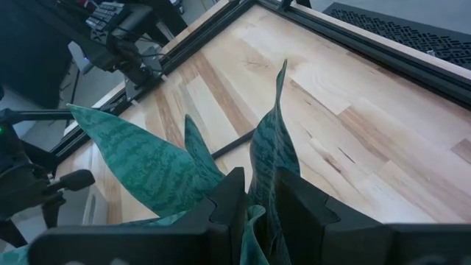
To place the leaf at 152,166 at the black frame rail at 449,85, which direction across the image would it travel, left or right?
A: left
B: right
B
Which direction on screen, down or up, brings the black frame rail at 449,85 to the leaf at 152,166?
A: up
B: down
B
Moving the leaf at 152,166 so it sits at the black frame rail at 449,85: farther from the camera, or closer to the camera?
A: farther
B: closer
A
